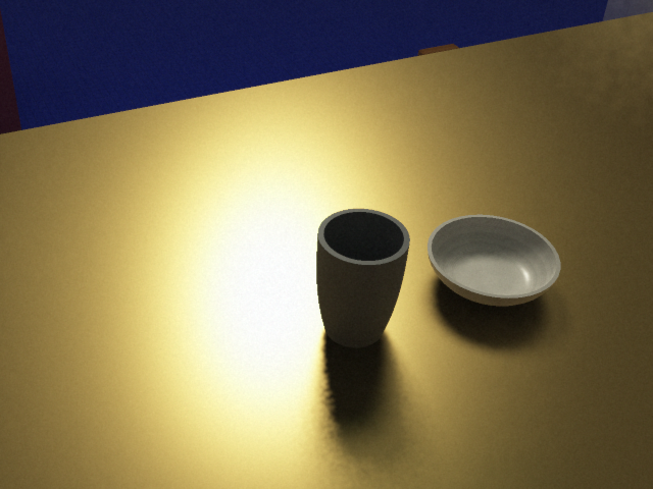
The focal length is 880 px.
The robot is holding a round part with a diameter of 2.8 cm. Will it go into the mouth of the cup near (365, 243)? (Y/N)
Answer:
Y
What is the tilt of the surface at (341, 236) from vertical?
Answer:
around 1 deg
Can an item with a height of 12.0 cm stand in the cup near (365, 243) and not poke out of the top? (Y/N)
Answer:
N
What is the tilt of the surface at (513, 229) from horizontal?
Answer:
around 68 deg
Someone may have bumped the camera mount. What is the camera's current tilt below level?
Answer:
around 38 deg
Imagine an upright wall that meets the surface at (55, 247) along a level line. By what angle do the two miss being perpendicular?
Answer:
around 0 deg
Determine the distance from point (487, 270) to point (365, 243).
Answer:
around 11.7 cm
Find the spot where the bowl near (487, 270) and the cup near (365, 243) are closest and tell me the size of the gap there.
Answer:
around 4.2 cm
